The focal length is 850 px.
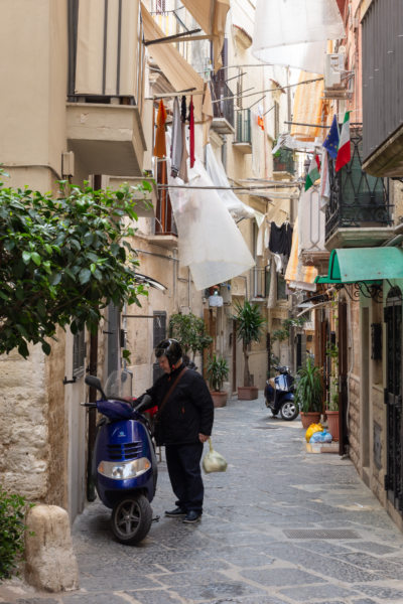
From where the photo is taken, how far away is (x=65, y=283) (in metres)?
4.42

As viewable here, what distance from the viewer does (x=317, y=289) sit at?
66.7 feet

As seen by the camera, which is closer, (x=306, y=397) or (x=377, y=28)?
(x=377, y=28)

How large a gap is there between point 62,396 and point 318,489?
4675mm

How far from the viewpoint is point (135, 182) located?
36.0 ft

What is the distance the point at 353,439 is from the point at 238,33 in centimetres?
2260

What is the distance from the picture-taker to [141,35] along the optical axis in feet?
27.2

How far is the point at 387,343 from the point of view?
9531 mm

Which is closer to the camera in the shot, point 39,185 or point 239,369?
point 39,185

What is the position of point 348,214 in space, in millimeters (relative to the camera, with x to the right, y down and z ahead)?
(1815, -1079, 10492)

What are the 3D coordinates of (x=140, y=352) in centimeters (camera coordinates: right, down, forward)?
(-137, 114, 1898)

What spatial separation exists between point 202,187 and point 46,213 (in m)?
8.16

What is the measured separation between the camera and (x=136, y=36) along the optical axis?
7.55 metres

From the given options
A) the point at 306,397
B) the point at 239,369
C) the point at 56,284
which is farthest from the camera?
the point at 239,369

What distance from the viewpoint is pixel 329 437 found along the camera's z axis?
15.1 metres

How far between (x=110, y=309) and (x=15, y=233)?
7.74m

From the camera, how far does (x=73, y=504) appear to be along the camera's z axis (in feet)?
27.1

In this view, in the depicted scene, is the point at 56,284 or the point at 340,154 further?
the point at 340,154

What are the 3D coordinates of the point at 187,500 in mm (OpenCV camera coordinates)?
(-143, 2089, 8898)

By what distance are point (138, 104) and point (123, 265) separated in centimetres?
346

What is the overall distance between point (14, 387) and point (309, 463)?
25.7ft

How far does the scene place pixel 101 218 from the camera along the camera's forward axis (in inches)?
181

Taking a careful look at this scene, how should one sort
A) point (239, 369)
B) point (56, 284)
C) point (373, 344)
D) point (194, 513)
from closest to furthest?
point (56, 284) → point (194, 513) → point (373, 344) → point (239, 369)
